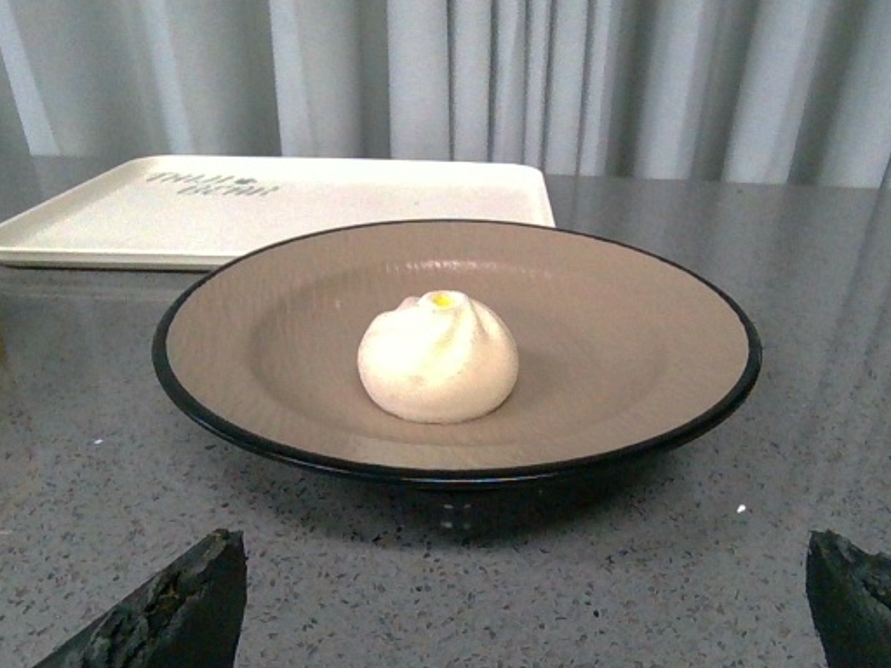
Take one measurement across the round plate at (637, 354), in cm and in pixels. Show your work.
Real span ≈ 20.9 cm
Opposite edges: (154, 354), (759, 354)
Span in pixels = 759 − 154 = 605 px
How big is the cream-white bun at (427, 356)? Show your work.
Real span ≈ 5.7 cm
Opposite edges: (357, 356), (517, 356)
Span in pixels = 517 − 357 = 160 px
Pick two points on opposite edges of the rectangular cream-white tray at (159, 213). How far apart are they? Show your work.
Real span ≈ 38.5 cm
Opposite edges: (26, 212), (550, 212)
Span in pixels = 550 − 26 = 524 px
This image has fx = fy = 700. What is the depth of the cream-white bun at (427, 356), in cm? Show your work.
Depth = focal length × real span / span in pixels = 700 × 5.7 / 160 = 24.9 cm
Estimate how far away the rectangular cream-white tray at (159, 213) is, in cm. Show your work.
Depth = focal length × real span / span in pixels = 700 × 38.5 / 524 = 51.4 cm
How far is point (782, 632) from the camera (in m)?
0.197
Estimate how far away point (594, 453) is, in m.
0.189
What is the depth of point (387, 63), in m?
0.676
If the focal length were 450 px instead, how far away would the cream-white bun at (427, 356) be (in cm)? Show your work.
Depth = focal length × real span / span in pixels = 450 × 5.7 / 160 = 16.0 cm
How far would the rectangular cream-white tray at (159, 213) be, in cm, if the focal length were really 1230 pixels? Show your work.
Depth = focal length × real span / span in pixels = 1230 × 38.5 / 524 = 90.4 cm
